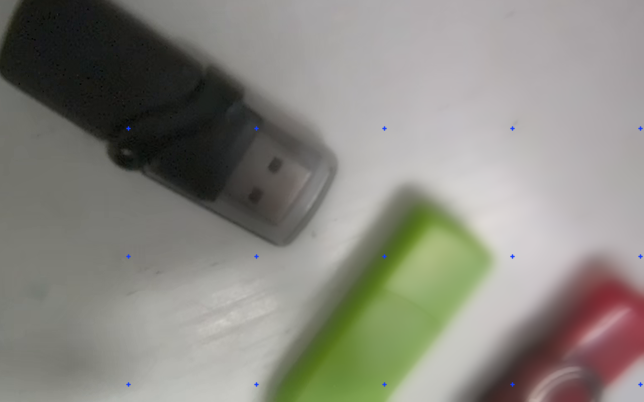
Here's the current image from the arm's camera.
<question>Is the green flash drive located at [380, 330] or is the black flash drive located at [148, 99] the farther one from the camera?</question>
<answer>the green flash drive</answer>
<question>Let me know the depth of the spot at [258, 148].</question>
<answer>about 92 mm</answer>
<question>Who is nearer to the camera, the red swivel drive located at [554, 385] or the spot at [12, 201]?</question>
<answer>the spot at [12, 201]</answer>
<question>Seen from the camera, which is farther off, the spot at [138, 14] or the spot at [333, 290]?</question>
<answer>the spot at [333, 290]</answer>
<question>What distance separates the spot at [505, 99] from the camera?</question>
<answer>about 105 mm</answer>
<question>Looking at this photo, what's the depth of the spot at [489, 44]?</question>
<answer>about 101 mm</answer>
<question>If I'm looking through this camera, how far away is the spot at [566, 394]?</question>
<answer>about 124 mm</answer>
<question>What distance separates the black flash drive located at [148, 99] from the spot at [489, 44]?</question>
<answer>about 59 mm</answer>
